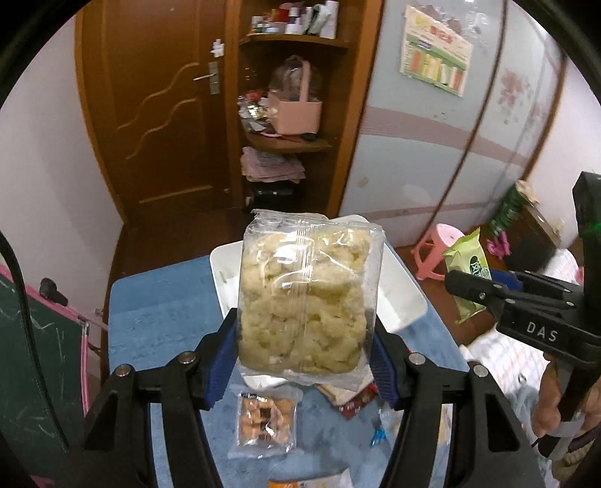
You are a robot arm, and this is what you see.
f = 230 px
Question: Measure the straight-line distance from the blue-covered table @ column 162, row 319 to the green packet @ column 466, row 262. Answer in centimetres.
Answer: roughly 46.2 centimetres

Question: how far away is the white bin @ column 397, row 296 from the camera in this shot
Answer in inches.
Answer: roughly 16.0 inches

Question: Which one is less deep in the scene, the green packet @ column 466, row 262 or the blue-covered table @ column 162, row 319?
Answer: the green packet

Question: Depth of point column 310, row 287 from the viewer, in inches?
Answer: roughly 3.7 inches

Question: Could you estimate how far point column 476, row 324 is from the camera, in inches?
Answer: roughly 44.2 inches

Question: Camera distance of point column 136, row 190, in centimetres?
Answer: roughly 118.5 centimetres

